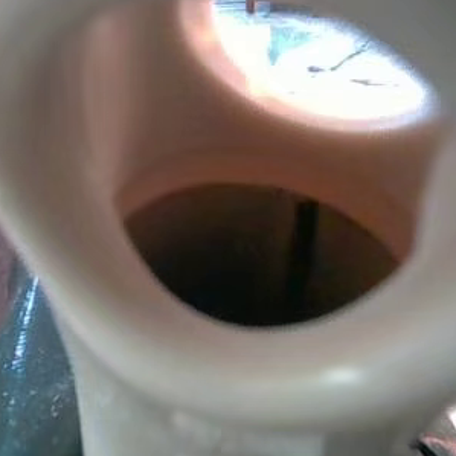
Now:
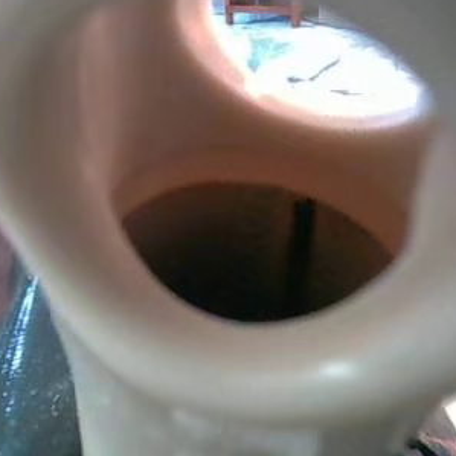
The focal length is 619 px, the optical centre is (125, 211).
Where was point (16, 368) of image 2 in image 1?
on the gripper
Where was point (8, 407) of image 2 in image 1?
on the gripper
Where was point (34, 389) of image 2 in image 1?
on the gripper
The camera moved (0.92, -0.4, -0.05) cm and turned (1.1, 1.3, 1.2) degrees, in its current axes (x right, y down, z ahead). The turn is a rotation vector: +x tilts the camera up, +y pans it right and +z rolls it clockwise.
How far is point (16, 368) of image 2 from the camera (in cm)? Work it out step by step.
In image 1: it moves with the camera, so can't triangulate
Depth ~ 6.4 cm
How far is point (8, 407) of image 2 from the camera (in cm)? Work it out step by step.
In image 1: it moves with the camera, so can't triangulate
Depth ~ 5.9 cm
